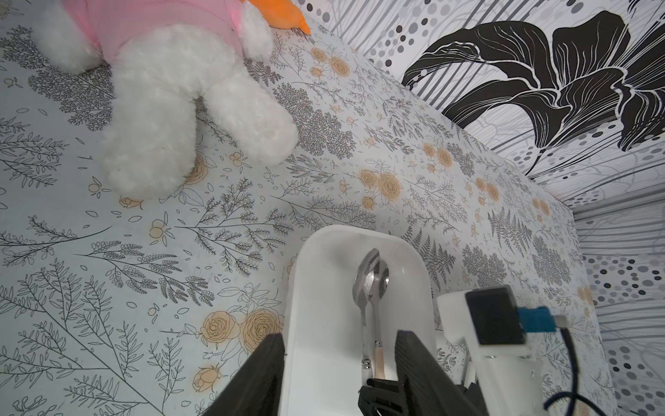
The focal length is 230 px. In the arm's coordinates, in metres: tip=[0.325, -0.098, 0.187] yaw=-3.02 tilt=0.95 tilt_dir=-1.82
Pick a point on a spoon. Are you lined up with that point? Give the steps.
Spoon: pixel (363, 282)
Spot straight below the gripper: (260, 324)
Error right in the picture ~ 0.109 m
Error up in the picture ~ 0.042 m
Picture right, in the arm's axes = (cos(yaw), sin(yaw)) = (cos(-3.02), sin(-3.02)) = (-0.993, -0.121)
Picture up, in the arm's axes = (-sin(yaw), cos(yaw)) = (0.121, -0.993)
Move = error right * picture right + error up * picture up = 0.109 * (-0.993, -0.121) + 0.042 * (0.121, -0.993) = (-0.103, -0.055) m
Goal = tip + move = (0.325, -0.098) + (-0.103, -0.055) = (0.222, -0.153) m
Length of the move = sqrt((-0.103)**2 + (-0.055)**2) = 0.117 m
Lined up (within 0.02 m)? 0.117 >= 0.02, so no
